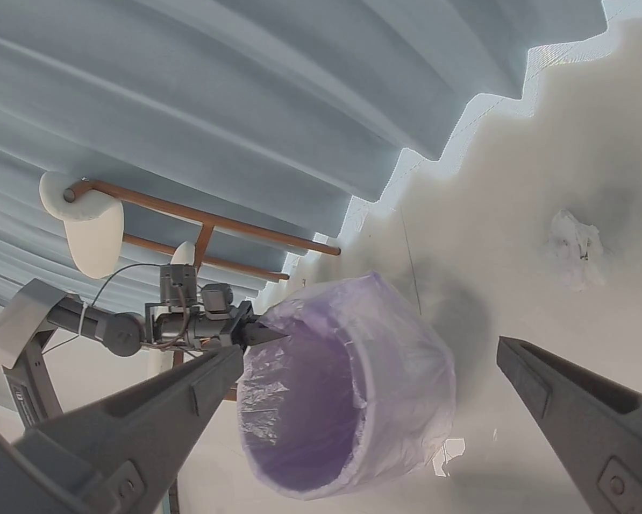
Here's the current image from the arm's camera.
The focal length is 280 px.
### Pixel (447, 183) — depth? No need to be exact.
About 57 cm.

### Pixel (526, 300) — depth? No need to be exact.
About 37 cm.

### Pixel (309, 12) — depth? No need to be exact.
About 33 cm.

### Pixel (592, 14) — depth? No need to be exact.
About 21 cm.

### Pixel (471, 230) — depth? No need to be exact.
About 49 cm.

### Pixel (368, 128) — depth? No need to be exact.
About 61 cm.

